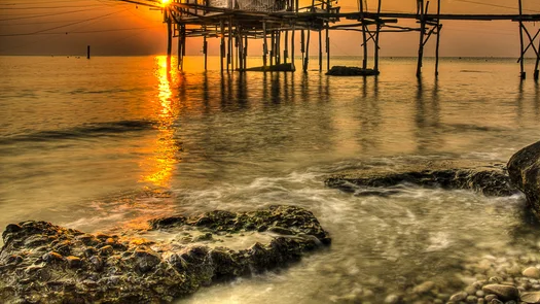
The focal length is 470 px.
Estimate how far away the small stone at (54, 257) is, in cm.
321.5
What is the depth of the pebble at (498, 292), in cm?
324.8
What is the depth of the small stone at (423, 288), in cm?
344.1
